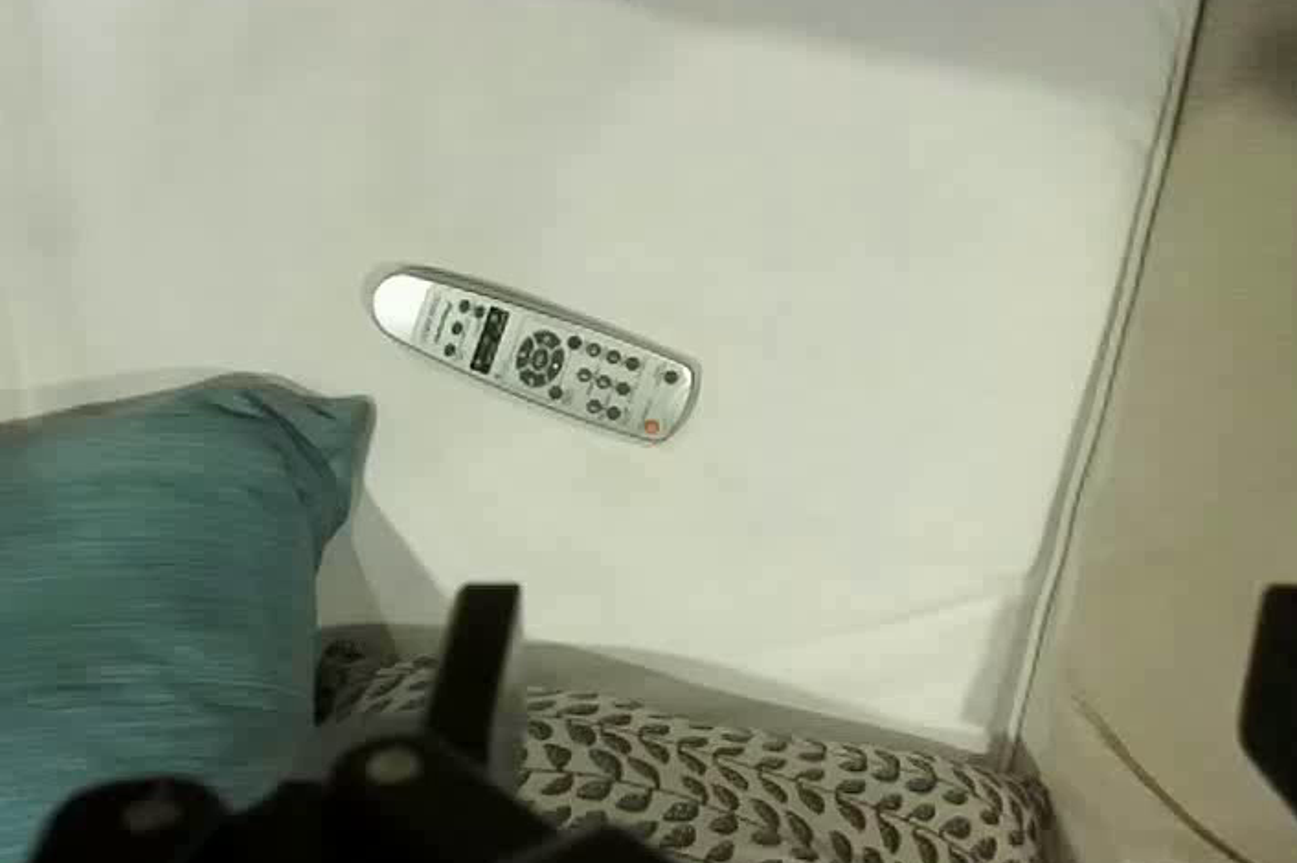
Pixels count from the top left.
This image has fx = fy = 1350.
Prompt: width check, the silver remote @ <586, 369> vs 20 mm: is it wider
Response: yes

Prompt: Which one's further back, the silver remote @ <586, 369> or the plain teal pillow @ <6, 627>?
Response: the silver remote

Prompt: Please, the length of the silver remote @ <586, 369>? Give it in mm.
Response: roughly 170 mm

Prompt: If you stretched a string from the plain teal pillow @ <6, 627> straight to the silver remote @ <586, 369>, how long would it be? Give it in mm.
Response: roughly 296 mm

